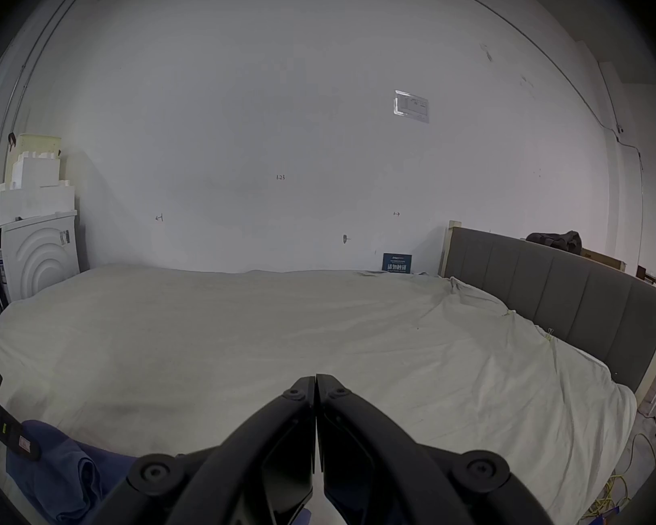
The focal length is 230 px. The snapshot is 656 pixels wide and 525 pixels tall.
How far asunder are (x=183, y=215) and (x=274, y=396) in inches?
40.81

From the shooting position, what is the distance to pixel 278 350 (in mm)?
470

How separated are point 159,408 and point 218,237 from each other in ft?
3.032

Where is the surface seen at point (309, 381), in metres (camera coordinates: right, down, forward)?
(-0.008, 0.056, 0.098)

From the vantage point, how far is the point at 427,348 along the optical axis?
513 millimetres

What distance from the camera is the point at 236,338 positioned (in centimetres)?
49.1

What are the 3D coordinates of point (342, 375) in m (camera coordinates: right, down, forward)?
(0.030, 0.219, 0.411)

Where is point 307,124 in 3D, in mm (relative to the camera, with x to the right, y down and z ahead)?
(-97, -681, 1006)

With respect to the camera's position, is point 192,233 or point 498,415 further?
point 192,233

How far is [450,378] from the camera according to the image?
15.97 inches

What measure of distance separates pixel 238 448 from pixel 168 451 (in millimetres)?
312

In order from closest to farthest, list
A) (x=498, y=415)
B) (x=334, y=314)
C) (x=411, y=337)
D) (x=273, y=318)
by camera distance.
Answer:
(x=498, y=415) < (x=411, y=337) < (x=273, y=318) < (x=334, y=314)

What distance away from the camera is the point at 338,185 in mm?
1104

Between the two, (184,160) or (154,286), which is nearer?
(154,286)

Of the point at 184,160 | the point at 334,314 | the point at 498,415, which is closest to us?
the point at 498,415

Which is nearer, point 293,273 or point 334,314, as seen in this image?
point 334,314

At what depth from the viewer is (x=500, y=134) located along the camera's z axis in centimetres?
116.5

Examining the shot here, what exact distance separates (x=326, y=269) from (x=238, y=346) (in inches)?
30.28

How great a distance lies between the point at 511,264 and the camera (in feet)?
2.388

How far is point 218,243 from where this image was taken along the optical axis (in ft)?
3.496

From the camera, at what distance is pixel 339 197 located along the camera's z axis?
1119mm

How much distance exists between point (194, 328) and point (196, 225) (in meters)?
0.710

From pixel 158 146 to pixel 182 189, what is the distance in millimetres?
300
